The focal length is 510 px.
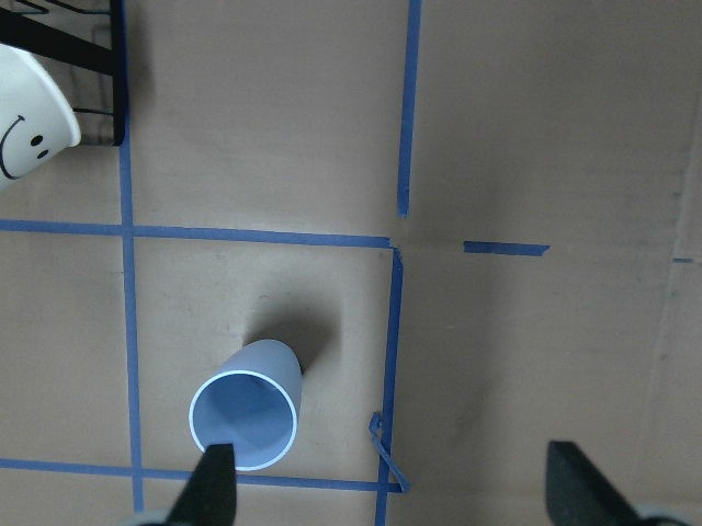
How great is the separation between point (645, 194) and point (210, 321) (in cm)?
39.3

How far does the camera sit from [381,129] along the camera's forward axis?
0.422m

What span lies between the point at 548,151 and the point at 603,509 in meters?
0.359

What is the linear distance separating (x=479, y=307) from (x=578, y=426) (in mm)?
150

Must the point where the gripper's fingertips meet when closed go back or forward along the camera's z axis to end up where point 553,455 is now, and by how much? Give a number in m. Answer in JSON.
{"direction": "back", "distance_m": 0.020}

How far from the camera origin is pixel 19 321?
463 millimetres

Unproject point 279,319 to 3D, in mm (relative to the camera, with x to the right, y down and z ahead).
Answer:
(-69, 52, 457)

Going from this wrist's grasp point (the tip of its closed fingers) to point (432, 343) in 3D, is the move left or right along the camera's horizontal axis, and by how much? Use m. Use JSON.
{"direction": "right", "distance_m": 0.058}

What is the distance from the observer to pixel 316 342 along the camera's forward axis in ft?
1.511

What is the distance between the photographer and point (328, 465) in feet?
1.591

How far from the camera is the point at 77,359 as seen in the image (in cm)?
46.9

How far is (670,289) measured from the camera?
0.443 metres

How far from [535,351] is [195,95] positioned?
0.368 meters

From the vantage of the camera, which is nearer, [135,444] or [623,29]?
[623,29]

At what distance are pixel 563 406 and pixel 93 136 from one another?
47.7 cm

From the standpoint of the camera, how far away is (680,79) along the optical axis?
0.408 metres

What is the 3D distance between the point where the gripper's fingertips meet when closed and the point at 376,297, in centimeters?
29.2

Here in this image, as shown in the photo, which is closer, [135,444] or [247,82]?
[247,82]

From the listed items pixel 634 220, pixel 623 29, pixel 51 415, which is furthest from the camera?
pixel 51 415

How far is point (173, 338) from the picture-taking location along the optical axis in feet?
1.519

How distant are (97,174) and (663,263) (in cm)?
49.4

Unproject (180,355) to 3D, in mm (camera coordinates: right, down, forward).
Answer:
(-161, 86, 466)

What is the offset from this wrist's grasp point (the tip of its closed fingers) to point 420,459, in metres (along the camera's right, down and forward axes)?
(0.050, 0.129, 0.321)

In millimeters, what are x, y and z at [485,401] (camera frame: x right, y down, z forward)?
(119, 129, 468)

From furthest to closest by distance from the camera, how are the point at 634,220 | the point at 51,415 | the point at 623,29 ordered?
the point at 51,415 → the point at 634,220 → the point at 623,29

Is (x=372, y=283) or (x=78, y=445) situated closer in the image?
(x=372, y=283)

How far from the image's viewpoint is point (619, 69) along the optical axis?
0.408 meters
